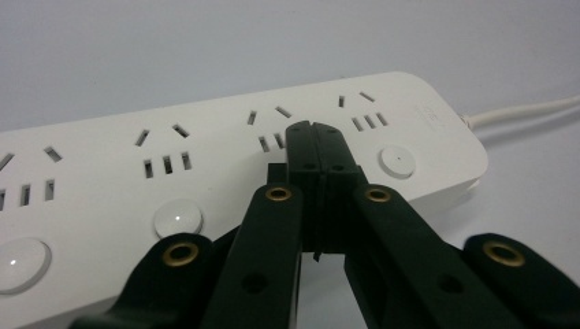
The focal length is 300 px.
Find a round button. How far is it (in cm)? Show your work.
Pixel: (25, 254)
Edges: (25, 239), (25, 289)
Size in the image = 289 - 239 = 50 px
Physical size ≈ 1.4 cm
Distance from the camera = focal length * physical size / size in the image = 300 * 1.4 / 50 = 8.4 cm
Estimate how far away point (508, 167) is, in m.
0.172
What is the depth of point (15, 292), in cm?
7.7
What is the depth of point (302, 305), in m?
0.116
